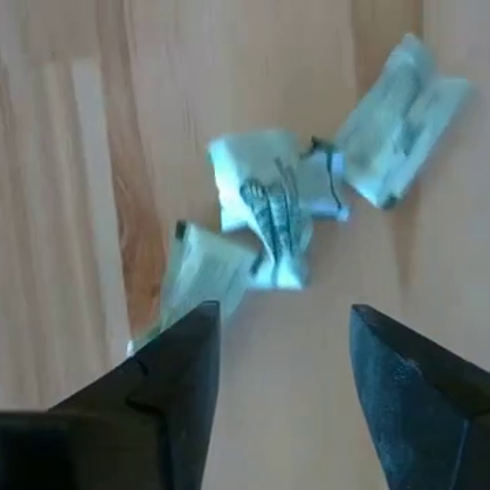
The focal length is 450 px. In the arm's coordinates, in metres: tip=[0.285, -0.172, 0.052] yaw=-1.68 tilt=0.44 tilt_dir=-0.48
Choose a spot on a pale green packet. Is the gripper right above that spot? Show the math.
Pale green packet: at (212, 264)
Where the gripper would land: (254, 311)
Offset right in the image ≈ -0.016 m
Offset up in the image ≈ 0.017 m
Image right, in the arm's axes = (cos(yaw), sin(yaw)) = (cos(-1.68), sin(-1.68)) = (-0.109, -0.994)
Image up, in the arm's axes = (-sin(yaw), cos(yaw)) = (0.994, -0.109)
Move = offset right · image right + offset up · image up = -0.016 · (-0.109, -0.994) + 0.017 · (0.994, -0.109) = (0.019, 0.014) m
Goal = tip + move = (0.285, -0.172) + (0.019, 0.014) = (0.304, -0.158) m
Distance to move = √(0.019² + 0.014²) = 0.024 m
Lined up (within 0.02 m)? 0.024 ≥ 0.02, so no
